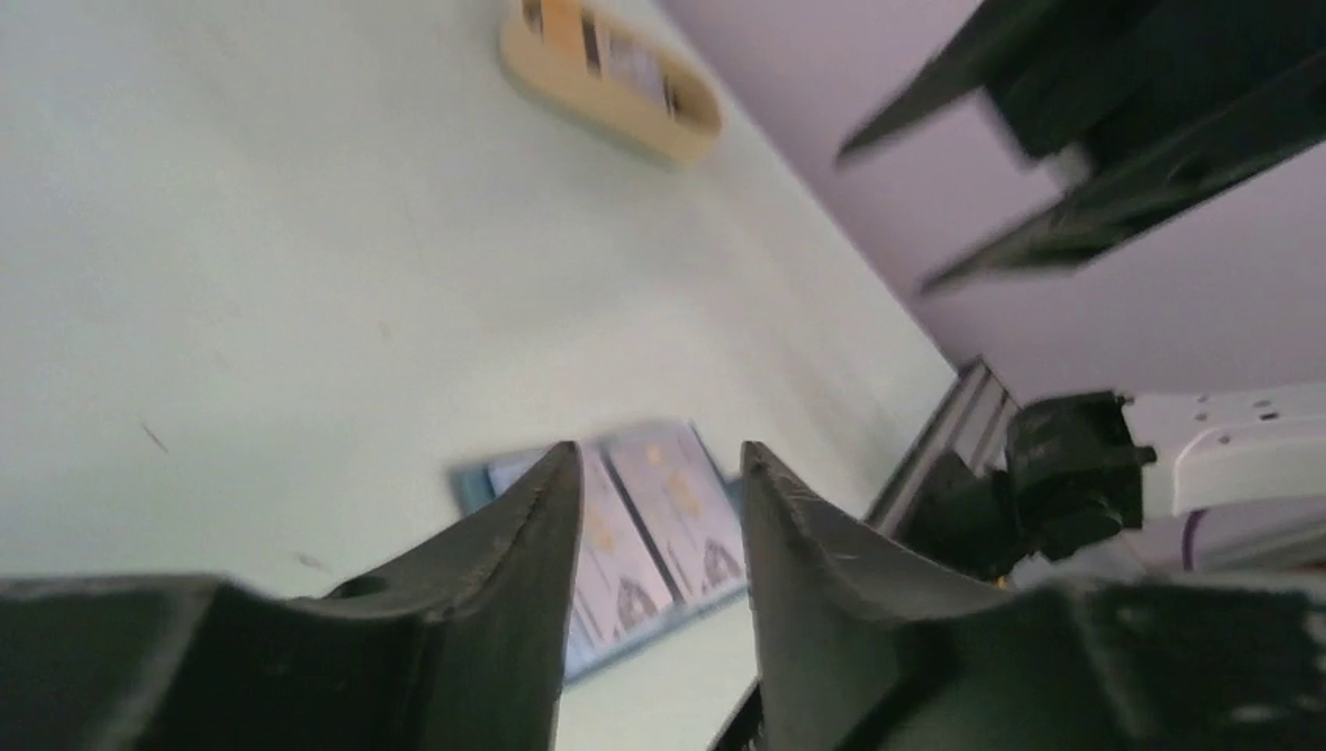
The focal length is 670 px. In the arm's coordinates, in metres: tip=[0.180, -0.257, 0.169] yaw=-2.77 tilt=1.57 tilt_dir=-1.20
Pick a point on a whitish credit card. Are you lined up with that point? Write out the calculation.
Whitish credit card: at (655, 454)
Spot straight below the gripper: (414, 653)
Offset right in the picture ≈ 0.098 m
Offset up in the picture ≈ 0.117 m
Picture right, in the arm's axes = (cos(yaw), sin(yaw)) = (cos(-2.77), sin(-2.77)) = (-0.932, -0.363)
Picture up, in the arm's axes = (-sin(yaw), cos(yaw)) = (0.363, -0.932)
Move = offset right * picture right + offset up * picture up = 0.098 * (-0.932, -0.363) + 0.117 * (0.363, -0.932) = (-0.049, -0.145) m
Target = tip + move = (0.180, -0.257) + (-0.049, -0.145) = (0.131, -0.402) m
Distance to move = sqrt((-0.049)^2 + (-0.145)^2) = 0.153 m
Lined up (within 0.02 m)? 0.153 >= 0.02, so no
